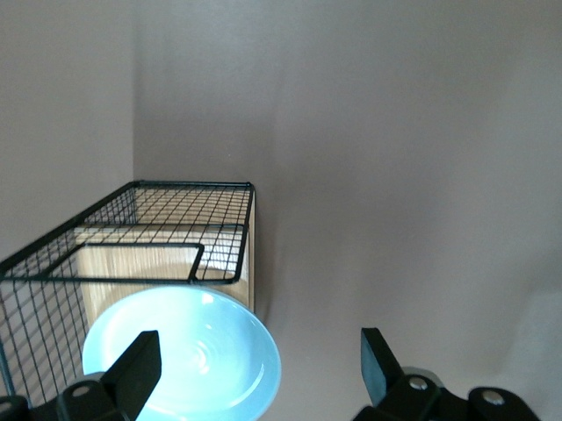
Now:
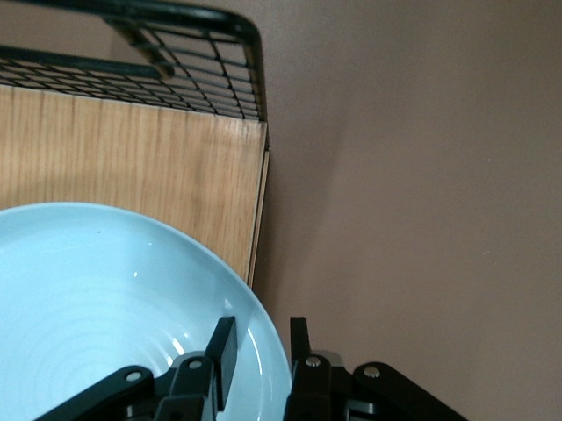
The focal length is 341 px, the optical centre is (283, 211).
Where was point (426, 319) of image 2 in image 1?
[371, 282]
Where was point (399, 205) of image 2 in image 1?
[348, 213]
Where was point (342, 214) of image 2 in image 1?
[309, 223]
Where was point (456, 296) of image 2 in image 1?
[390, 266]
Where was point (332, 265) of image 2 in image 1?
[305, 255]
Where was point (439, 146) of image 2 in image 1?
[373, 170]
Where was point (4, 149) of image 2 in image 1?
[119, 260]
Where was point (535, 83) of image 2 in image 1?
[441, 119]
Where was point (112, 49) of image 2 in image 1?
[134, 130]
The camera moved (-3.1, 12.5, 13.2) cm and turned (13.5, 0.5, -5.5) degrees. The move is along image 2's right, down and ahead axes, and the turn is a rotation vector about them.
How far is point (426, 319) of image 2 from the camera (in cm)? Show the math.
In image 1: (371, 282)
Lens distortion: small
Corrected for the turn = (371, 282) rotated by (-13.5, -0.5, 5.5) degrees = (363, 381)
Parallax in x = 363 - 426 = -63 px
Pixels from centre = 363 - 283 = 80 px
Depth = (focal length × move right - pixels from centre × move ahead) / parallax = (341 × (-3.1) - 80 × 13.2) / (-63) = (-1057.1 - 1056) / (-63) = -2113.1 / (-63) = 33.5 cm
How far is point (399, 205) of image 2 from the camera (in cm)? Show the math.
In image 1: (348, 213)
Lens distortion: small
Corrected for the turn = (348, 213) rotated by (-13.5, -0.5, 5.5) degrees = (342, 301)
Parallax in y = 301 - 205 = 96 px
Pixels from centre = 301 - 211 = 90 px
Depth = (focal length × move down - pixels from centre × move ahead) / parallax = (341 × 12.5 - 90 × 13.2) / 96 = (4262.5 - 1188) / 96 = 3074.5 / 96 = 32.0 cm
